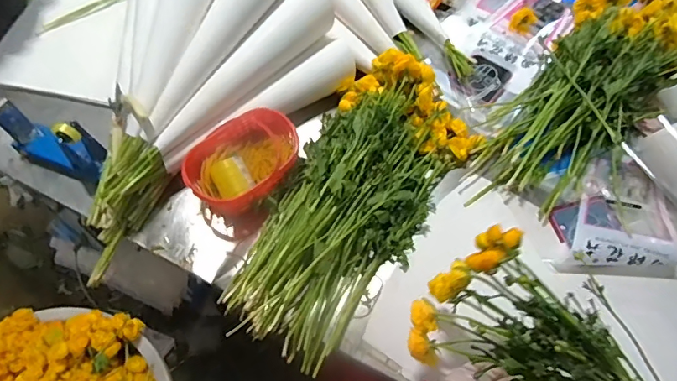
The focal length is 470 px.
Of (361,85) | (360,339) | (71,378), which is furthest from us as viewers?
(71,378)

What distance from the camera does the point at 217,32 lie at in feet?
2.79

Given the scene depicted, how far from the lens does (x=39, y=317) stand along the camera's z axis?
3.640 ft

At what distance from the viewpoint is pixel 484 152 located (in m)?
0.85

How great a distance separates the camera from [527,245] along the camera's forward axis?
2.618ft

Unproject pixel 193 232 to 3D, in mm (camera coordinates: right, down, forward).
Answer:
(-260, 77, 846)

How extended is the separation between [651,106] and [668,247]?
11.50 inches

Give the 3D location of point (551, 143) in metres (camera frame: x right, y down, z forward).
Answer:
(0.388, -0.084, 0.841)

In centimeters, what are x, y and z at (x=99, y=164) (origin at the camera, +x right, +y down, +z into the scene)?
(-43.4, -4.5, 86.7)

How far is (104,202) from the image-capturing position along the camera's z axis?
80.5cm

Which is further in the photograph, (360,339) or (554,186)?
(554,186)

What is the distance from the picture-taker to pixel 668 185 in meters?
0.77

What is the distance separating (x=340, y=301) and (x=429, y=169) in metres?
0.30

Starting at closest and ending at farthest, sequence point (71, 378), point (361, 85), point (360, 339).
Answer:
1. point (360, 339)
2. point (361, 85)
3. point (71, 378)

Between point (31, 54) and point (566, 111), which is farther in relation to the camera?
point (31, 54)

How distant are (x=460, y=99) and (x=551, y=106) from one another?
0.579ft

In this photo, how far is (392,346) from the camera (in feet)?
2.40

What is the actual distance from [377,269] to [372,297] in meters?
0.05

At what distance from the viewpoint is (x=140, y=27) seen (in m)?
0.89

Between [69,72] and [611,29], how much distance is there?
1.14 meters

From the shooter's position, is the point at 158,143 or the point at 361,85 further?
the point at 361,85

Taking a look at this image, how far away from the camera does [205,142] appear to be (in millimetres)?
828

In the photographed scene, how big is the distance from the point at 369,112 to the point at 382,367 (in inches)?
16.60
